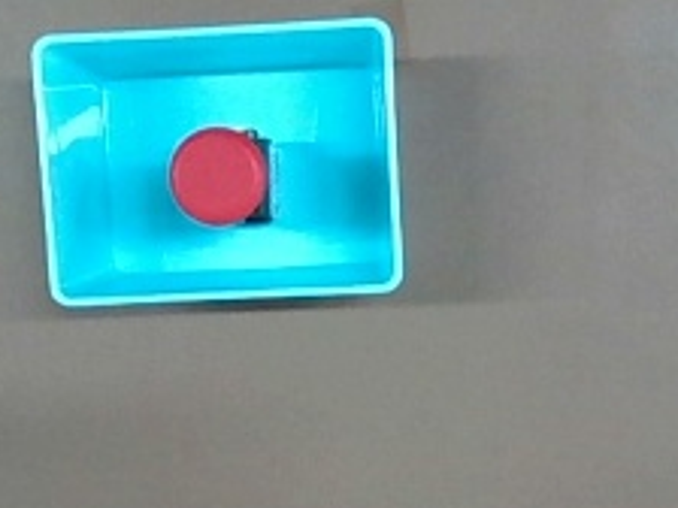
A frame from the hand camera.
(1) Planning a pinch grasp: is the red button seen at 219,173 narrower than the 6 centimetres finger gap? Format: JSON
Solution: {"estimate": true}
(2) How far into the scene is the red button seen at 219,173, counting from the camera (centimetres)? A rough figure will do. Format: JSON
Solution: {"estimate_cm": 46}
